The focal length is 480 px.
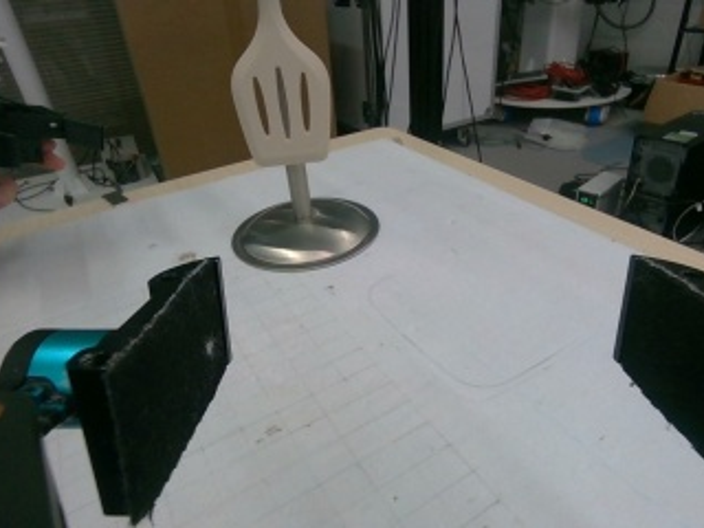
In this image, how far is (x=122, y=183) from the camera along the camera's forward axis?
83.78 inches

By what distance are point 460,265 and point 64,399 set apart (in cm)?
36.9

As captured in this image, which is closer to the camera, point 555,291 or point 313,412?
point 313,412

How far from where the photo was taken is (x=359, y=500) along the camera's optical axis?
9.41 inches

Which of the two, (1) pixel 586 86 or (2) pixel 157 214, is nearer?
(2) pixel 157 214

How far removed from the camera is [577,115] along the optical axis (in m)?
2.76

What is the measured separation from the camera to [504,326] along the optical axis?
0.34 metres

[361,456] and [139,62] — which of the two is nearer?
[361,456]

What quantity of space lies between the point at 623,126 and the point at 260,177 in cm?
269.1

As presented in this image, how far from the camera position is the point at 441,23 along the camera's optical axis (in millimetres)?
1379

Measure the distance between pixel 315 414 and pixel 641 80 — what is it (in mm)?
3297

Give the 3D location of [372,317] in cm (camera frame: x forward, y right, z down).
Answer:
(36.1, 1.6, 4.1)

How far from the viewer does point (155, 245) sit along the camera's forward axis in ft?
1.62

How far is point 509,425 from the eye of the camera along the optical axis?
267 millimetres

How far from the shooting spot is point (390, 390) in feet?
0.98

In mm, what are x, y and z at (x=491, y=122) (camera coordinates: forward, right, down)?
(2849, 846, -856)

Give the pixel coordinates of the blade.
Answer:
(282, 100)

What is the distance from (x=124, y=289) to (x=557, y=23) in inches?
120.96
